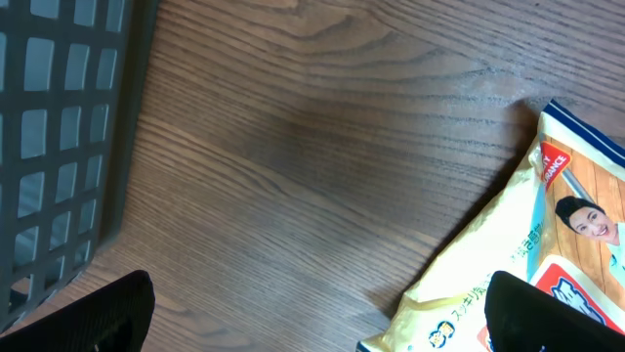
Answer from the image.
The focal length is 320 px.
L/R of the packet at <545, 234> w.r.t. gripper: right
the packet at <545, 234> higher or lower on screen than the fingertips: higher
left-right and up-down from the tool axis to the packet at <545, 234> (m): right: 0.139, down: 0.042
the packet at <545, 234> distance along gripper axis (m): 0.084
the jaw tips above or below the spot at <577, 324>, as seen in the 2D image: above
